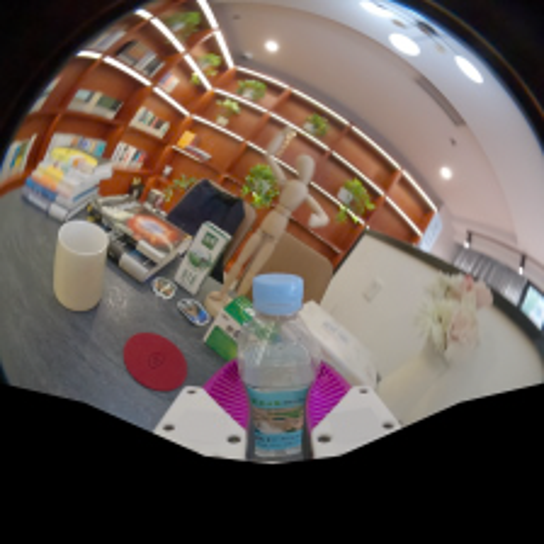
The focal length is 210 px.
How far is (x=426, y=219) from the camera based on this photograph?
7.138 feet

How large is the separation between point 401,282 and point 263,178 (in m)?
1.745

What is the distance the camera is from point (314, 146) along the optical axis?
79.48 inches

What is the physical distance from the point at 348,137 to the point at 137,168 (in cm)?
238.6

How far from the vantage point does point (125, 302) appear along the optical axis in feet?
0.838

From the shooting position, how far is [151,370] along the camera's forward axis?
20.1cm

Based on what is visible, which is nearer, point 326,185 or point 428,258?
point 428,258

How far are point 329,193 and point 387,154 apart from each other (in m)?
0.888

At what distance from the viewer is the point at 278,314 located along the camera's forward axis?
3.99 inches

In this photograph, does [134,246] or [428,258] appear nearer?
[134,246]

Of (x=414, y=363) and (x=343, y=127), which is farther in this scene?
(x=343, y=127)

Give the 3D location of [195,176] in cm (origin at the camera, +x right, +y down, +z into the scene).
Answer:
(-89.4, -108.8, 214.9)

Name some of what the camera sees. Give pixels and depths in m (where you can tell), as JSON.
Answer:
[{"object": "person wooden wall shelves", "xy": [146, 98]}, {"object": "small green-printed box", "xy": [205, 253], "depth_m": 0.361}, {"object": "red round coaster", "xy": [156, 360], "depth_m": 0.217}, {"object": "white cup", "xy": [81, 263]}, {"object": "water bottle", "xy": [278, 370]}, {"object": "white table", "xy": [98, 341]}]

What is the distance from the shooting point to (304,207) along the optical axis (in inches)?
89.31

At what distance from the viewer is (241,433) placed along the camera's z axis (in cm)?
6.2

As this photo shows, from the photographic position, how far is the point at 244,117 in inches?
75.12

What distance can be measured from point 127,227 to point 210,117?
2358 millimetres

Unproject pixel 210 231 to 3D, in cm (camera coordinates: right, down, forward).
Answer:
(-10.9, -6.7, 35.0)
